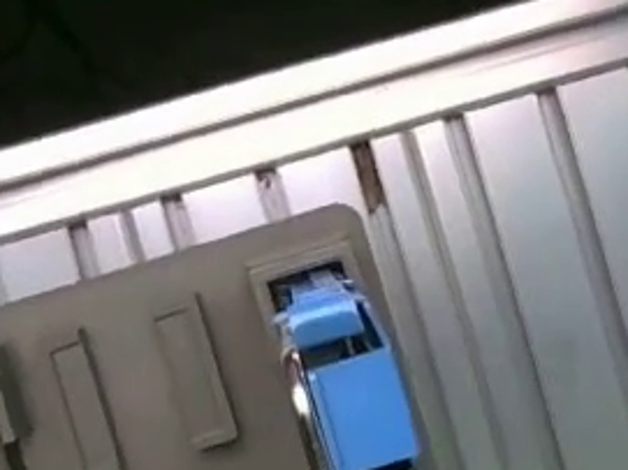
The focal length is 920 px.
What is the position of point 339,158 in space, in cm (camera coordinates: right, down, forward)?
(1.0, -3.1, 37.4)

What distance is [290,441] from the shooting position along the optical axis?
36.6 centimetres

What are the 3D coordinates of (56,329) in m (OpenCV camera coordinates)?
(-0.101, 0.037, 0.363)

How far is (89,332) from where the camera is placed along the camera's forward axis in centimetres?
36.4

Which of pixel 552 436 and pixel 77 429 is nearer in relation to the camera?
pixel 77 429

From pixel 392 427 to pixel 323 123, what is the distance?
0.18m

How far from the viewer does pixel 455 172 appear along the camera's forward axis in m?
0.38

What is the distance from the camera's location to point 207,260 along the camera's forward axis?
36.6cm

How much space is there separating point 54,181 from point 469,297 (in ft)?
0.58

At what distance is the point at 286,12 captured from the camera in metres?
1.19

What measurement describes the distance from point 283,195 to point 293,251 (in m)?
0.03

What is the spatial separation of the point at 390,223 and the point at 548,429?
0.11m

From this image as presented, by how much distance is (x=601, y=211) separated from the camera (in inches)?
14.85

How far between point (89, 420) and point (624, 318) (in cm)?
21.8

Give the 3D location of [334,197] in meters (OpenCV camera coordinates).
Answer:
(0.008, -0.015, 0.374)

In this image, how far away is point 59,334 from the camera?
0.36 metres

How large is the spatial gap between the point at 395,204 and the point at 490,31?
0.08 meters

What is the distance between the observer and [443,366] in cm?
37.7

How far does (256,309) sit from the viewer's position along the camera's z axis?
0.36m
